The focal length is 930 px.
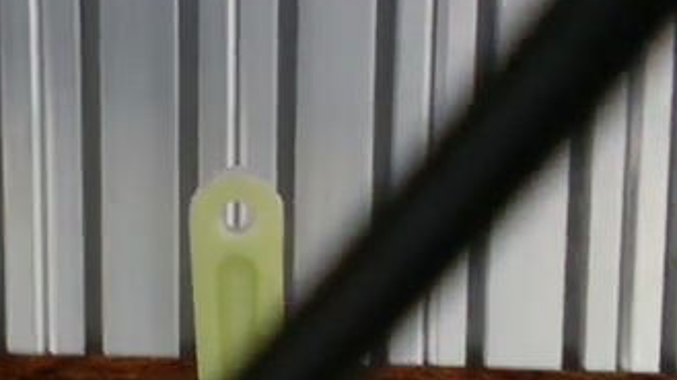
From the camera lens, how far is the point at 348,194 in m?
0.391

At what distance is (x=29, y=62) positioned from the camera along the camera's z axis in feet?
1.255

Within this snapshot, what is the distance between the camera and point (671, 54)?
15.94 inches

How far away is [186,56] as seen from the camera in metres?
0.388

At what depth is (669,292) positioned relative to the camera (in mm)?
400

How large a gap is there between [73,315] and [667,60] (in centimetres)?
26.8

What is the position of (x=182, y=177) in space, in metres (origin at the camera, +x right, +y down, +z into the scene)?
(-0.065, -0.005, 0.385)

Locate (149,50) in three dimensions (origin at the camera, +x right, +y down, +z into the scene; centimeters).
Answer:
(-7.9, -5.8, 38.7)

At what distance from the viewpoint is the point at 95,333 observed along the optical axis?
0.379m

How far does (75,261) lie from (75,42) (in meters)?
0.092

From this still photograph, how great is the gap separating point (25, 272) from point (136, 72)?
96mm

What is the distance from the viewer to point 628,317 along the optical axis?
0.398 meters

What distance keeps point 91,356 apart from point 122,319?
2.0 centimetres

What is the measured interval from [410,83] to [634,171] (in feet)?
0.328

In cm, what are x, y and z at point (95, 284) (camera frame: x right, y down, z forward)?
(-10.1, 3.9, 38.0)

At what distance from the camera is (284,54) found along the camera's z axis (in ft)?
1.285

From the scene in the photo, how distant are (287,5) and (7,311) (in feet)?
0.569

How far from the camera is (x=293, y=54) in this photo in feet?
1.286
